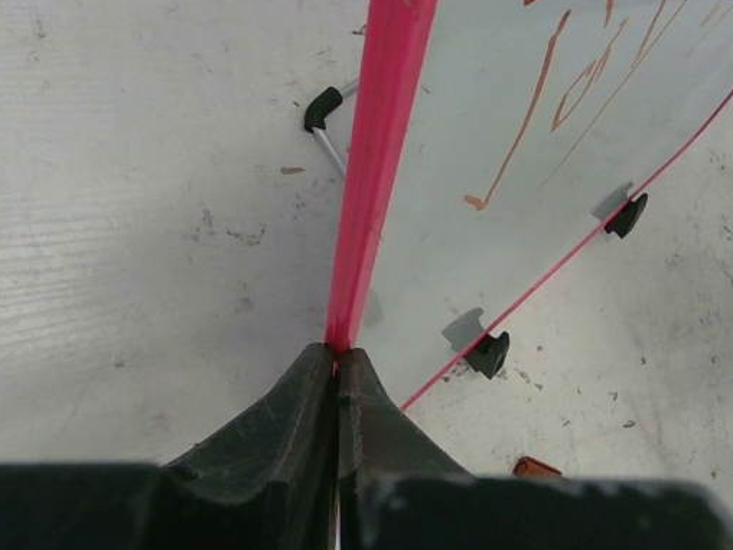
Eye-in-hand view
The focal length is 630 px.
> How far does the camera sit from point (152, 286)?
280 millimetres
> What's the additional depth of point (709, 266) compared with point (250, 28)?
157 millimetres
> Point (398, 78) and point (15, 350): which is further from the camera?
point (15, 350)
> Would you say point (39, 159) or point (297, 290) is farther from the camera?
point (297, 290)
